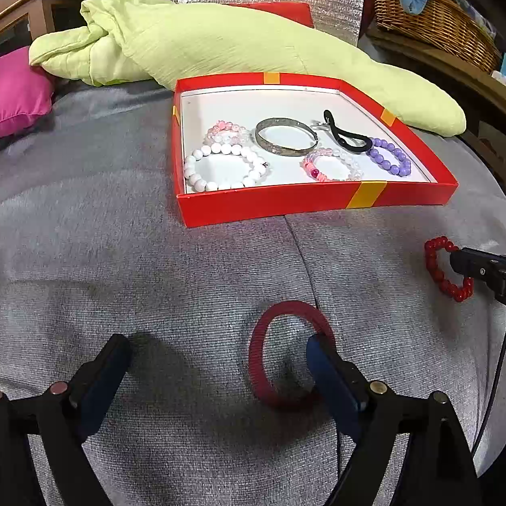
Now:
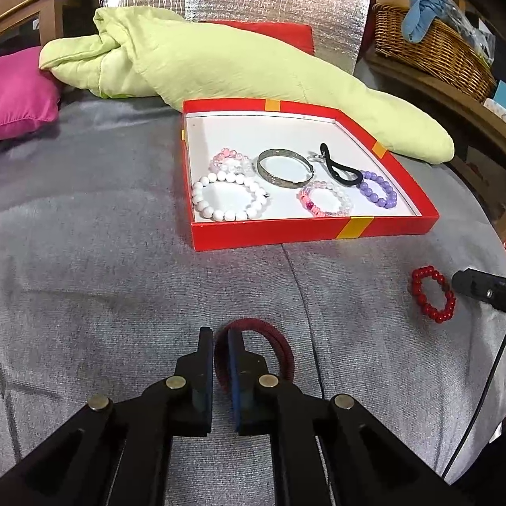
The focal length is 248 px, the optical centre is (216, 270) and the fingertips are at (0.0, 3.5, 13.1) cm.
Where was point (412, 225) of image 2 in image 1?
[429, 193]
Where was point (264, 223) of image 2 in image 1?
[261, 189]
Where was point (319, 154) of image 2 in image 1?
[323, 122]
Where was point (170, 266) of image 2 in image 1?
[156, 245]
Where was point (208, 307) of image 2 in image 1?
[196, 289]
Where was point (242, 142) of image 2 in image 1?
[239, 115]
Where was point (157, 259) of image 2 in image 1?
[143, 238]
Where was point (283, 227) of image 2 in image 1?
[283, 194]
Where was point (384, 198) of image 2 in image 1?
[397, 166]
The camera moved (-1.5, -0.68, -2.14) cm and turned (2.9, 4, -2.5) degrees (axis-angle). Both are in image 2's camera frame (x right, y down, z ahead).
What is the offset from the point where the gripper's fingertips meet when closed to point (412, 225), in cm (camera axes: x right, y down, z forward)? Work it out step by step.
Same point in image 1: (429, 193)
Lens distortion: too large to triangulate
Estimated depth ≈ 18.7 cm
Right of the camera ≈ 19.6 cm
Down from the camera ≈ -4.6 cm
From the fingertips = (right, down, depth) - fingertips = (19.6, -4.6, 18.7) - (0.0, 3.5, 13.1) = (19.6, -8.1, 5.6) cm
Between the fingers? no
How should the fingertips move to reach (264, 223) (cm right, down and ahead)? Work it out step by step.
Same point in image 1: (261, 189)
Lens distortion: small
With the camera's turn undone = (261, 189) rotated by (-2.9, -4, 2.5) degrees = (246, 205)
Disparity in x = 246 - 264 = -18 px
Pixels from centre = 246 - 216 = 30 px
Depth = (focal length × move right - pixels from centre × move ahead) / disparity = (248 × (-1.5) - 30 × (-2.14)) / (-18) = (-372 - (-64.2)) / (-18) = -307.8 / (-18) = 17.1 cm
Right of the camera ≈ 3.4 cm
Down from the camera ≈ -3.4 cm
From the fingertips = (right, down, depth) - fingertips = (3.4, -3.4, 17.1) - (0.0, 3.5, 13.1) = (3.4, -6.9, 4.0) cm
Between the fingers? no
